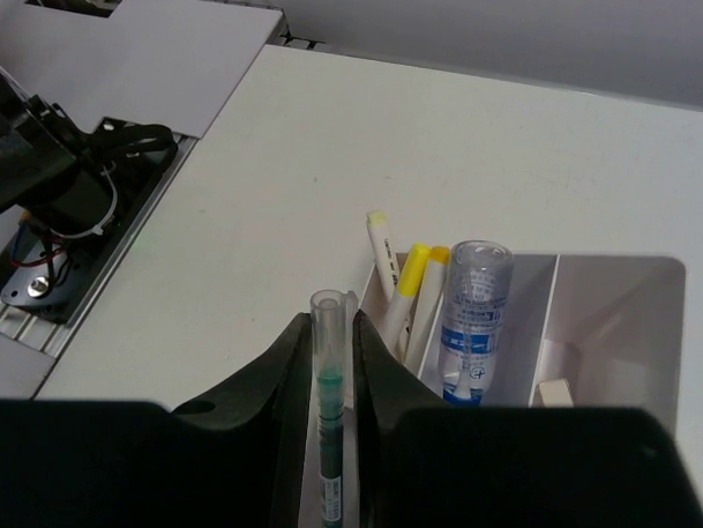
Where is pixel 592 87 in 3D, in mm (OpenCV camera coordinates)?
(240, -175, 448)

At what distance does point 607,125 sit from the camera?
1.275ft

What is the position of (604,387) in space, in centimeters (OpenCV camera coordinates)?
(13.8, 6.7, 24.2)

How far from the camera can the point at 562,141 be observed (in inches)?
15.26

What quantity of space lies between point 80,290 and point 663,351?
410 mm

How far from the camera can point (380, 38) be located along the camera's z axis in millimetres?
500

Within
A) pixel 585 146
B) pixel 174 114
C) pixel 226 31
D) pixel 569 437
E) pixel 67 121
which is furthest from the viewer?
pixel 226 31

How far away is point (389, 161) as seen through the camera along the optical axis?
40.4 cm

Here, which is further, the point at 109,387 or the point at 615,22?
the point at 615,22

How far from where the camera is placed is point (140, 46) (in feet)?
1.717

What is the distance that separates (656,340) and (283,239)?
27.3 centimetres

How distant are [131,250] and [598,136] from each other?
0.417m

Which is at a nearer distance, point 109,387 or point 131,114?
point 109,387

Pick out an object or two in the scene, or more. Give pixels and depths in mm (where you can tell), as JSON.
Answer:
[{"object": "beige eraser", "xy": [555, 392], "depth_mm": 243}, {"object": "clear-capped green pen", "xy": [330, 408]}, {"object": "white-blue marker", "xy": [475, 320], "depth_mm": 230}]

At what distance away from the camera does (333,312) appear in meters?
0.150

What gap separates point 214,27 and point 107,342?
14.61 inches

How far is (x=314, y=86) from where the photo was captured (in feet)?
1.505

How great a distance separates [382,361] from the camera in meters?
0.102
